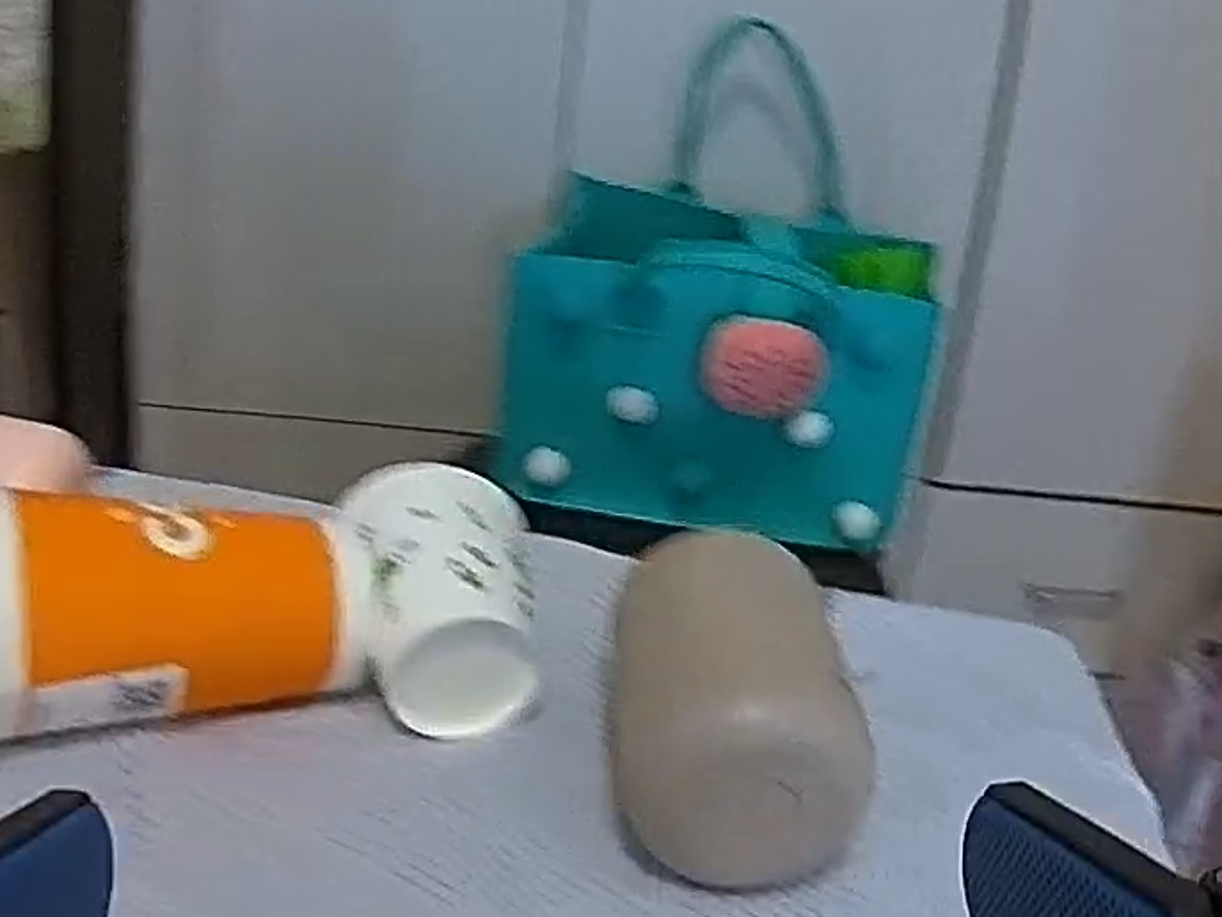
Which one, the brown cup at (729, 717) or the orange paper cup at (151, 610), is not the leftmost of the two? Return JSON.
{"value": "the brown cup"}
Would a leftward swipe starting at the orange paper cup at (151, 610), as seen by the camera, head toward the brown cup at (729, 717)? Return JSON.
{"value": "no"}
